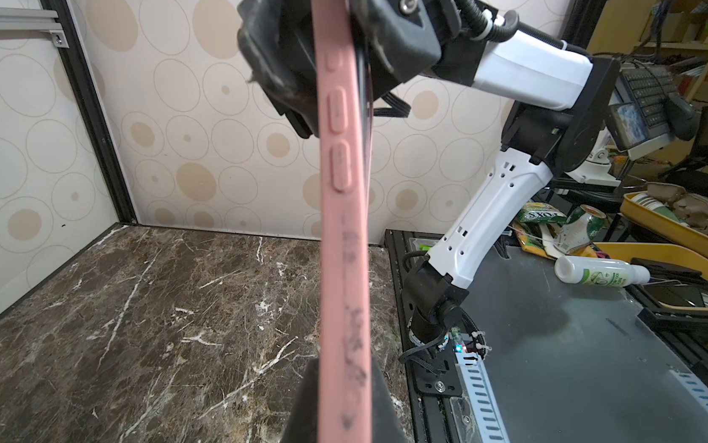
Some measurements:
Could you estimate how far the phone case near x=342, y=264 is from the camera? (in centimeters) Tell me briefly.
The camera is separated from the phone case near x=342, y=264 by 6.3 centimeters.
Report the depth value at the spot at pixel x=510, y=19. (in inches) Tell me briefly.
The spot at pixel x=510, y=19 appears at a camera distance of 10.1 inches.
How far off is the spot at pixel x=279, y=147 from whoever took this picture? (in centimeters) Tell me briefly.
The spot at pixel x=279, y=147 sits 68.2 centimeters from the camera.
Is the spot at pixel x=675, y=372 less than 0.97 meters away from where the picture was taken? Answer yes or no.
yes
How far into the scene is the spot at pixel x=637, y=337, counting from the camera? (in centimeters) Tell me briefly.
Measured from the camera, the spot at pixel x=637, y=337 is 57.9 centimeters away.
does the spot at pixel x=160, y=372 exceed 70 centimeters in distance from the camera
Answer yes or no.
no
